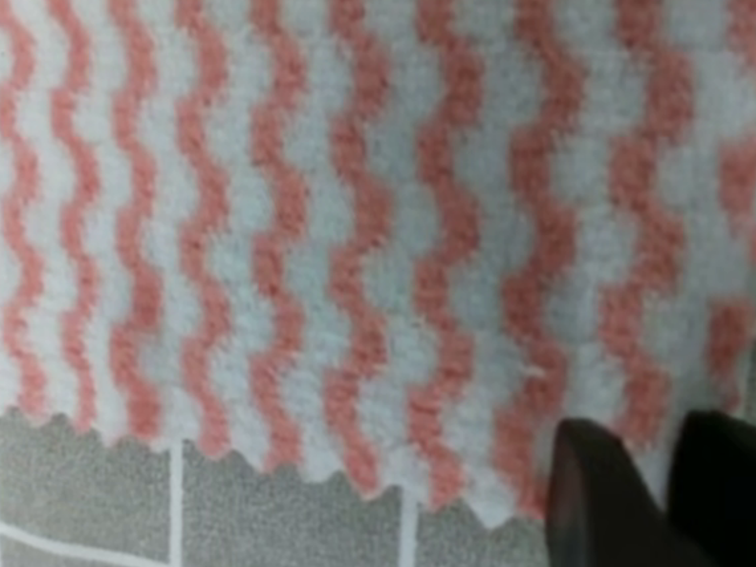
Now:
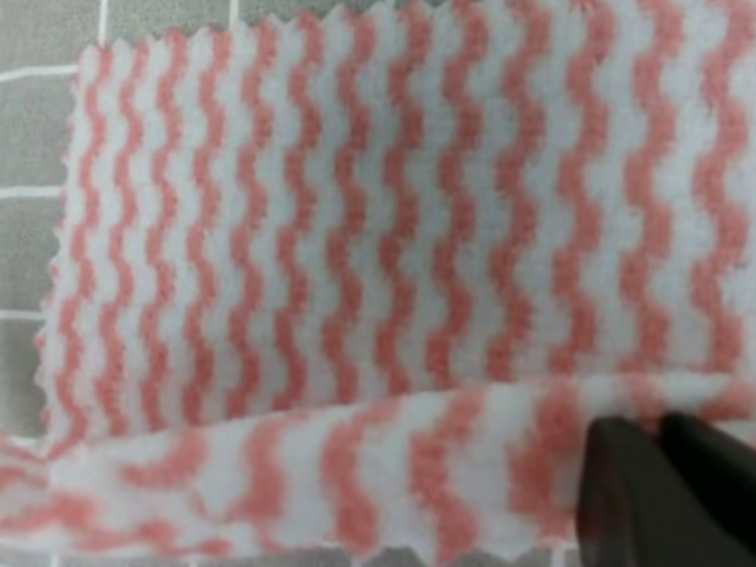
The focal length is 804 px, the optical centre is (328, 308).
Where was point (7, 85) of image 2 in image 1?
out of view
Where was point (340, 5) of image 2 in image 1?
out of view
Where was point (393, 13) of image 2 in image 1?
out of view
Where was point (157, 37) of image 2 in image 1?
out of view
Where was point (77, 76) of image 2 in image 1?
out of view
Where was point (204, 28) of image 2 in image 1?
out of view
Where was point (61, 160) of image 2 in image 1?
out of view
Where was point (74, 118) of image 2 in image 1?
out of view
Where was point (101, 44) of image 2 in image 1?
out of view
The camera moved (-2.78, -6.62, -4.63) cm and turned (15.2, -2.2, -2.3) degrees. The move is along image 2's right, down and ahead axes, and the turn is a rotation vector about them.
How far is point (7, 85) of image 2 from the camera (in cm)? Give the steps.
In image 1: out of view, so can't triangulate
Depth ≈ 26.0 cm
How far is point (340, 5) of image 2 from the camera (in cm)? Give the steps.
In image 1: out of view, so can't triangulate
Depth ≈ 21.0 cm
